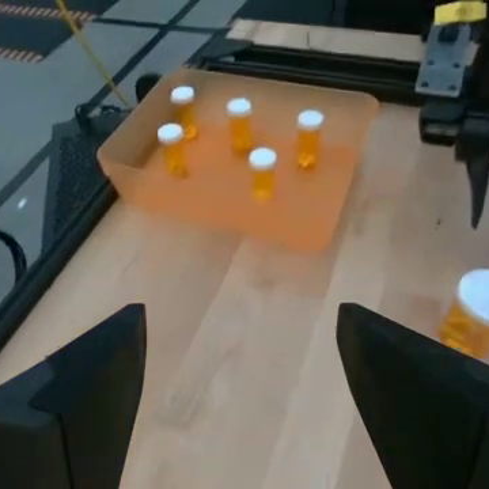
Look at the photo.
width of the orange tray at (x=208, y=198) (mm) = 257
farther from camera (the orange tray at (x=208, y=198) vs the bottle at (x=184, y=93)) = bottle
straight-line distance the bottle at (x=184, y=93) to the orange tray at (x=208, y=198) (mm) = 164
